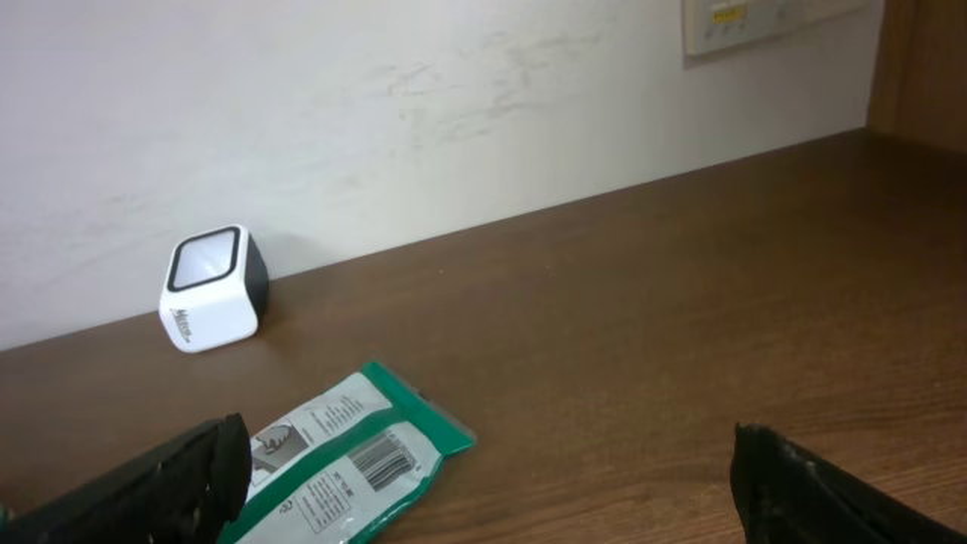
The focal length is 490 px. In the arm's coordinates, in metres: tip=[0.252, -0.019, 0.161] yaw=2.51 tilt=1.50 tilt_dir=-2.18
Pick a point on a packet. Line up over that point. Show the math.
Packet: pixel (348, 458)
Where the gripper would land: below the picture
Error right in the picture ≈ -0.124 m
Error up in the picture ≈ 0.149 m
Picture right, in the arm's axes = (cos(yaw), sin(yaw)) = (cos(2.51), sin(2.51)) = (-0.807, 0.590)
Picture up, in the arm's axes = (-sin(yaw), cos(yaw)) = (-0.590, -0.807)
Move = error right * picture right + error up * picture up = -0.124 * (-0.807, 0.590) + 0.149 * (-0.590, -0.807) = (0.012, -0.193) m
Goal = tip + move = (0.252, -0.019) + (0.012, -0.193) = (0.264, -0.212) m
Length of the move = sqrt(0.012^2 + (-0.193)^2) = 0.193 m
Lined up before the move (within 0.02 m)? 0.193 >= 0.02, so no
